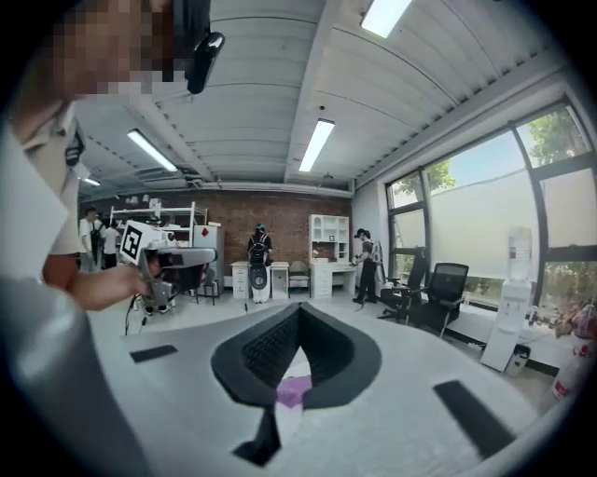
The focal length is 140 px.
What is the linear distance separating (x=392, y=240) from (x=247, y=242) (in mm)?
3458

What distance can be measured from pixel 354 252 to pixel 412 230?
1619 millimetres

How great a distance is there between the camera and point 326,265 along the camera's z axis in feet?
10.231

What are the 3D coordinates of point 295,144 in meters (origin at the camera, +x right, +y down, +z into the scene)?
(-0.083, -1.441, 1.983)

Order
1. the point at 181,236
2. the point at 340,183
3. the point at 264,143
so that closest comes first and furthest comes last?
the point at 264,143 → the point at 181,236 → the point at 340,183

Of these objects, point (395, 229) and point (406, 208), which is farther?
point (395, 229)

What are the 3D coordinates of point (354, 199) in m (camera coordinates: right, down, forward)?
(1.559, -1.052, 3.865)

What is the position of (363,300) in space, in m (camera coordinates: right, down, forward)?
(1.316, 1.358, 2.638)

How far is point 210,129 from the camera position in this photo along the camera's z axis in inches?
66.21

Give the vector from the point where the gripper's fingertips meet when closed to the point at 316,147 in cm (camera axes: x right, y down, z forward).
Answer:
(23.9, -132.3, 170.4)

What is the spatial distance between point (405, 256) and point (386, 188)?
63.28 inches

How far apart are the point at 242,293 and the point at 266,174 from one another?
2919 mm

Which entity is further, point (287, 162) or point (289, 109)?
point (287, 162)

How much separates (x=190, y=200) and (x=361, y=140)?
4.253 metres

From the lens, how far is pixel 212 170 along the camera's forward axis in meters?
2.992

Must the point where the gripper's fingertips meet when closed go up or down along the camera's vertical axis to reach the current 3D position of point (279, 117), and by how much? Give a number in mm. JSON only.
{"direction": "up", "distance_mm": 1726}

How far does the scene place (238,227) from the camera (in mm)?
3415

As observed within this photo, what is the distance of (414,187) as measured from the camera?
222.1cm

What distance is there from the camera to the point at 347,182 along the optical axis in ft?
12.262

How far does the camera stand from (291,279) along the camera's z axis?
10.577 ft

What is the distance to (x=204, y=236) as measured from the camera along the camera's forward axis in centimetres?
265.6

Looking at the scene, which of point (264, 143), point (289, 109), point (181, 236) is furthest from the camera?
point (181, 236)

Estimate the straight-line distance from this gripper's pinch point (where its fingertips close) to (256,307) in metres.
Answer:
2.775

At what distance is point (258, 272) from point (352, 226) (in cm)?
284.6

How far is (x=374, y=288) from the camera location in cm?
260.5

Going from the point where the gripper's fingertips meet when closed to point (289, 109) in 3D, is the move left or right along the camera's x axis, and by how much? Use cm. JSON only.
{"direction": "left", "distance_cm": 13.7}

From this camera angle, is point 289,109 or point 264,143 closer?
point 289,109
